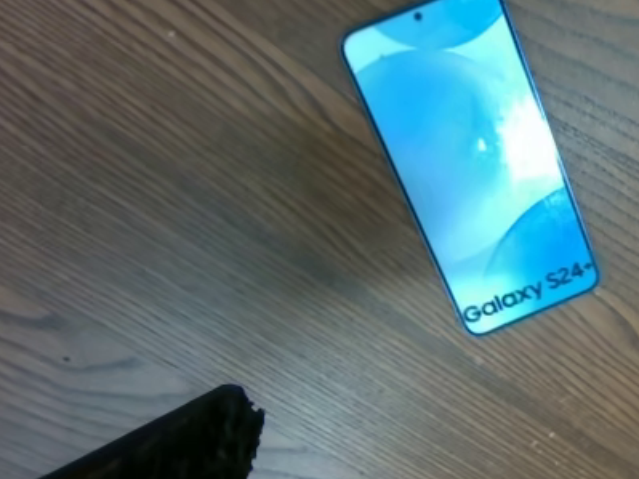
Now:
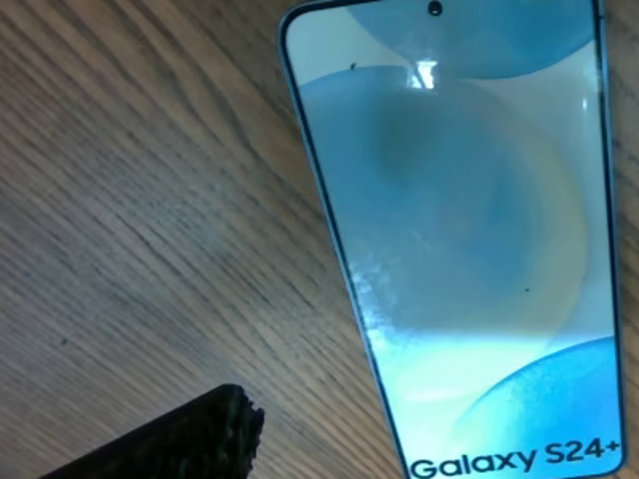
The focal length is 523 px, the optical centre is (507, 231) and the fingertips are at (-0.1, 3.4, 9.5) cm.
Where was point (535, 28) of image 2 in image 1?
[471, 15]
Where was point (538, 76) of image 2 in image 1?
[479, 39]
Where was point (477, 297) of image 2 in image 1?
[478, 178]
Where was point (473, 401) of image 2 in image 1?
[491, 253]
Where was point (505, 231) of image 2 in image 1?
[483, 131]
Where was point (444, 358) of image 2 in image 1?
[468, 224]
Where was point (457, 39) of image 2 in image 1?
[433, 30]
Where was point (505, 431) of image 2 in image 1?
[516, 271]
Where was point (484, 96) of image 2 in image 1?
[455, 56]
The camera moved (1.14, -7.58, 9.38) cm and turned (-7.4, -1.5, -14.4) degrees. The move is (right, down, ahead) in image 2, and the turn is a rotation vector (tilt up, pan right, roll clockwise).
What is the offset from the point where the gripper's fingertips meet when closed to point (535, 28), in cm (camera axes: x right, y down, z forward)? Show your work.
Same point in image 1: (471, 15)
Lens distortion: small
With the camera's turn undone = (471, 15) rotated by (7.4, 1.5, 14.4) degrees = (550, -69)
Shift in y = -69 - 28 = -97 px
Pixels from centre = -69 - 231 = -300 px
Depth = (focal length · move down - pixels from centre · move ahead) / shift = (523 · (-7.58) - (-300) · 9.38) / (-97) = (-3964.34 - (-2814)) / (-97) = -1150.34 / (-97) = 11.9 cm
Right of the camera = (x - centre x) · depth / focal length = (535 - 507) · 11.9 / 523 = 0.6 cm
Down from the camera = (y - centre y) · depth / focal length = (28 - 231) · 11.9 / 523 = -4.6 cm
From the fingertips = (right, down, depth) - fingertips = (0.6, -4.6, 11.9) - (-0.1, 3.4, 9.5) = (0.7, -8.0, 2.4) cm
Between the fingers? no
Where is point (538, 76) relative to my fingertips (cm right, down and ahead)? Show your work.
Same point in image 1: (479, 39)
Lens distortion: small
With the camera's turn undone = (479, 39) rotated by (7.4, 1.5, 14.4) degrees = (552, -41)
Shift in y = -41 - 76 = -117 px
Pixels from centre = -41 - 231 = -272 px
Depth = (focal length · move down - pixels from centre · move ahead) / shift = (523 · (-7.58) - (-272) · 9.38) / (-117) = (-3964.34 - (-2551.36)) / (-117) = -1412.98 / (-117) = 12.1 cm
Right of the camera = (x - centre x) · depth / focal length = (538 - 507) · 12.1 / 523 = 0.7 cm
Down from the camera = (y - centre y) · depth / focal length = (76 - 231) · 12.1 / 523 = -3.6 cm
From the fingertips = (right, down, depth) - fingertips = (0.7, -3.6, 12.1) - (-0.1, 3.4, 9.5) = (0.8, -7.0, 2.6) cm
Between the fingers? no
